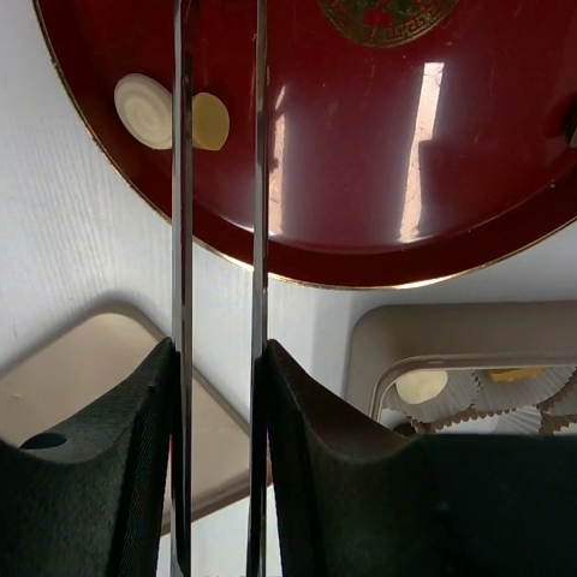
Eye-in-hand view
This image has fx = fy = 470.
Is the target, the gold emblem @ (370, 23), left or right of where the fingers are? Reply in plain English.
To bring the tool in line with the gold emblem @ (370, 23), nudge it right.
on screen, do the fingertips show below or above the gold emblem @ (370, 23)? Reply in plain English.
The fingertips appear below the gold emblem @ (370, 23) in the image.
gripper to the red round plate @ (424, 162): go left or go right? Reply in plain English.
To bring the tool in line with the red round plate @ (424, 162), nudge it right.
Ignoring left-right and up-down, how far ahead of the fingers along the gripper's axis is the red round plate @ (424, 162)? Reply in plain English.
The red round plate @ (424, 162) lies ahead of the gripper tips, along the gripper axis, by 12.1 cm.
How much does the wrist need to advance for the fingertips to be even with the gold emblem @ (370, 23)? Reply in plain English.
The along-axis distance from the fingertips to the gold emblem @ (370, 23) works out to 14.4 cm.
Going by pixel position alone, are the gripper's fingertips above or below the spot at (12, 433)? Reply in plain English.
The gripper's fingertips appear above the spot at (12, 433) in the picture.
